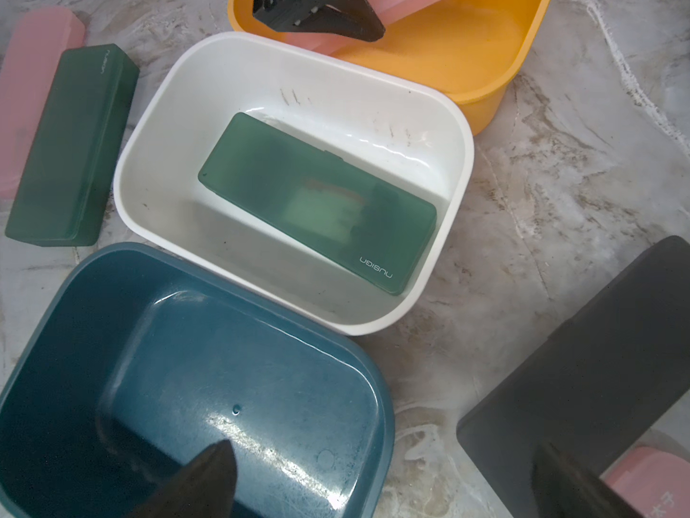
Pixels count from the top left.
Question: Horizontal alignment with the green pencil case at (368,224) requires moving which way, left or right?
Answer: left

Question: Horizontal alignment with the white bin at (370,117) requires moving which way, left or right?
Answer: left

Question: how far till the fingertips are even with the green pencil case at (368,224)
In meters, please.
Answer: 0.170

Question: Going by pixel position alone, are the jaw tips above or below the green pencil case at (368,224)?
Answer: below

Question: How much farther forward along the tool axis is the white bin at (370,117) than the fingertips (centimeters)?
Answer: 22.0

